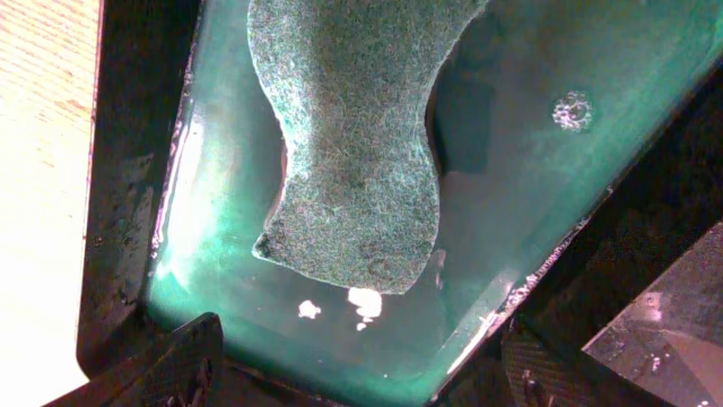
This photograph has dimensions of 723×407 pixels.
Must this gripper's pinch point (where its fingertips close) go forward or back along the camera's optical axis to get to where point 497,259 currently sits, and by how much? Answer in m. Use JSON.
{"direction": "forward", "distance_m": 0.072}

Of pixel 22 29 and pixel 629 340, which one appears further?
pixel 629 340

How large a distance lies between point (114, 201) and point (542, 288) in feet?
0.605

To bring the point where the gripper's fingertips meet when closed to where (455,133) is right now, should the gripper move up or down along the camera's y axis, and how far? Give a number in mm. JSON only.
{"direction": "up", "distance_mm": 61}

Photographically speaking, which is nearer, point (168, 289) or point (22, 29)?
point (22, 29)

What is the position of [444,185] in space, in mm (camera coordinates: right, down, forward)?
(34, -8, 155)

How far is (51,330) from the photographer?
0.742ft

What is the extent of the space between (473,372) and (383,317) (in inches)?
2.19

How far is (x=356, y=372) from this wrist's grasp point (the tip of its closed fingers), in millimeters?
130

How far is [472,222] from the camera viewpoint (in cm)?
16.1

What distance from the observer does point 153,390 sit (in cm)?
6.7

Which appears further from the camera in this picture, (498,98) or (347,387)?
(347,387)

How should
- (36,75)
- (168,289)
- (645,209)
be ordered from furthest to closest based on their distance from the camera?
(168,289), (36,75), (645,209)

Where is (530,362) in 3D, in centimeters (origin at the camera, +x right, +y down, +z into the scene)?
(3.8, 3.6, 8.2)

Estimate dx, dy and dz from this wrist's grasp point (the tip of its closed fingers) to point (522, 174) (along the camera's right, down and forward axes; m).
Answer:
(0.065, -0.046, 0.054)

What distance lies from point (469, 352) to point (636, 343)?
0.261 ft

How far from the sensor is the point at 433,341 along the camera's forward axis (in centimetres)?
19.3

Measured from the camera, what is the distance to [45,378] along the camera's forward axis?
0.817ft

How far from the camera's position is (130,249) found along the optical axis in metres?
0.169

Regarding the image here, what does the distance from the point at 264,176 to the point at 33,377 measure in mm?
241

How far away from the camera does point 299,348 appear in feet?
0.678

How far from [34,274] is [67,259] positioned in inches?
1.10

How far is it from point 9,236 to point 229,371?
0.140m

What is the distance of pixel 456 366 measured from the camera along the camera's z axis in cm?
19.7

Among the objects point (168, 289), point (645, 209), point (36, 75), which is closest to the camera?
point (645, 209)

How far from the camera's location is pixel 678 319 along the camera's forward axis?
16.9 centimetres

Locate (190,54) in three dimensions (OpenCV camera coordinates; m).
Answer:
(-0.068, -0.059, 0.143)
